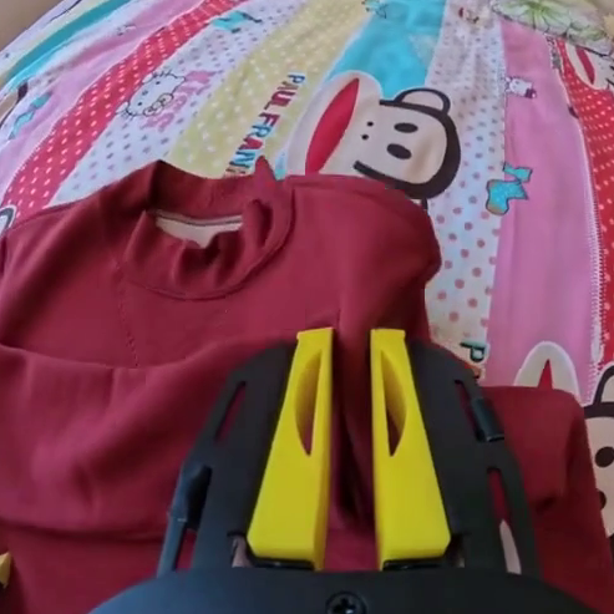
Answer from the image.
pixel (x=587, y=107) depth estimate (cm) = 38.2
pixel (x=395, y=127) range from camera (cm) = 34.3
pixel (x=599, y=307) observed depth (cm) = 25.8
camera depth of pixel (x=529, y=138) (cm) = 34.6
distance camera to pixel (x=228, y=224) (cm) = 29.0
